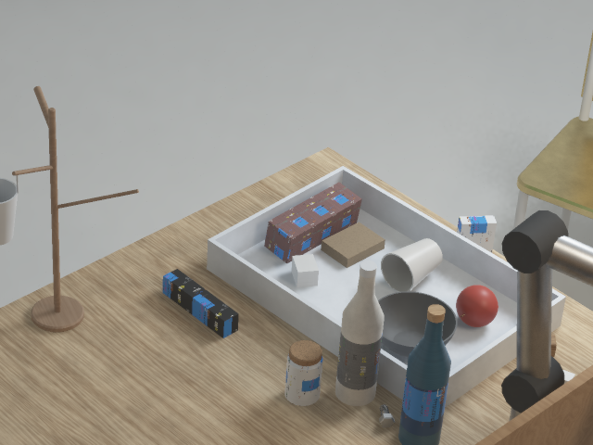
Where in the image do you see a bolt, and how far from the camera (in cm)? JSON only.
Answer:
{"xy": [385, 417], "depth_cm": 317.7}

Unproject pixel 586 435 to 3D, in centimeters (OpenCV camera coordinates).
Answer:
(50.0, 36.7, 300.7)

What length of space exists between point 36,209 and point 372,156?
1.08 metres

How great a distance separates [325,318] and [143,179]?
209.5 cm

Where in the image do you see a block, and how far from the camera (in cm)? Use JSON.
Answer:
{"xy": [305, 271], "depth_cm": 348.7}

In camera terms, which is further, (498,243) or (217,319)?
(498,243)

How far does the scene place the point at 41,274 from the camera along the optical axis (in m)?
4.92

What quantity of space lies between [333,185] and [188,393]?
64.8cm

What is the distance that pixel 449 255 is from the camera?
3595 millimetres

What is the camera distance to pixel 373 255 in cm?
360.7

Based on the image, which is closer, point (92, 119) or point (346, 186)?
point (346, 186)

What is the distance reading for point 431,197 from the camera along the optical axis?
17.523 ft

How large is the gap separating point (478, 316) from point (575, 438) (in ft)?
1.52

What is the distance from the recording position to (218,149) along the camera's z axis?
5.48 m

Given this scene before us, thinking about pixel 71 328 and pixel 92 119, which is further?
pixel 92 119

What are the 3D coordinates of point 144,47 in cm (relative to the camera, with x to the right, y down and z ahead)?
(-52.2, -59.8, 595.9)

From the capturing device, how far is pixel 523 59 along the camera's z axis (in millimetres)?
6043

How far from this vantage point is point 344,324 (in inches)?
123.92

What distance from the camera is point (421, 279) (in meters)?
3.49
